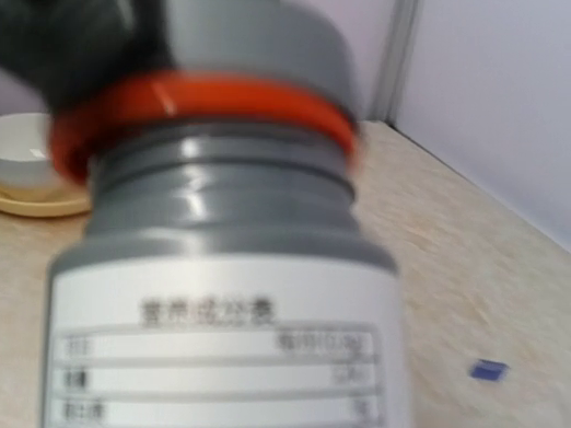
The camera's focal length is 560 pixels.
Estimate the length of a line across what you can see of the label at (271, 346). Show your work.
Real size ≈ 4.2 cm
Endpoints: (49, 346), (403, 346)
Size in the image = 403 - 49 = 354 px
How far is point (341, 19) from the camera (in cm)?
88.4
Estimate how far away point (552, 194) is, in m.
0.668
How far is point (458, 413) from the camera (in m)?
0.379
